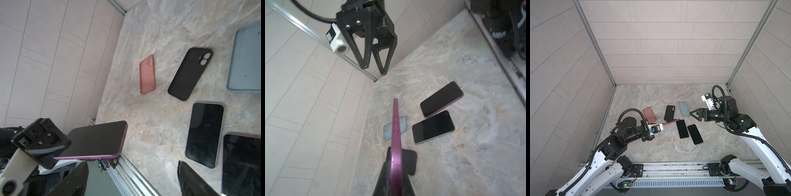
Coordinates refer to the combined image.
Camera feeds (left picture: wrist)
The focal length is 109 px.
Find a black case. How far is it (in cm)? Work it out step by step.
Position in the image: (189, 73)
Endpoints: (180, 66), (200, 77)
Apparent size = √((200 − 180)² + (77 − 66)²) = 23 px
Actual size ≈ 7.4 cm
Depth = focal length × actual size / apparent size = 109 × 7.4 / 23 = 35.1 cm
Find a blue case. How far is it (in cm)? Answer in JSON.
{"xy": [254, 56], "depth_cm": 24.1}
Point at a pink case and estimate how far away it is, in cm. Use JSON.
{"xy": [147, 74], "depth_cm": 47.2}
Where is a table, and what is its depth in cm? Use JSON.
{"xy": [157, 118], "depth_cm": 39.7}
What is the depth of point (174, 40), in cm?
40.2
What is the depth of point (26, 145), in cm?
22.1
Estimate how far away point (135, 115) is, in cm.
48.6
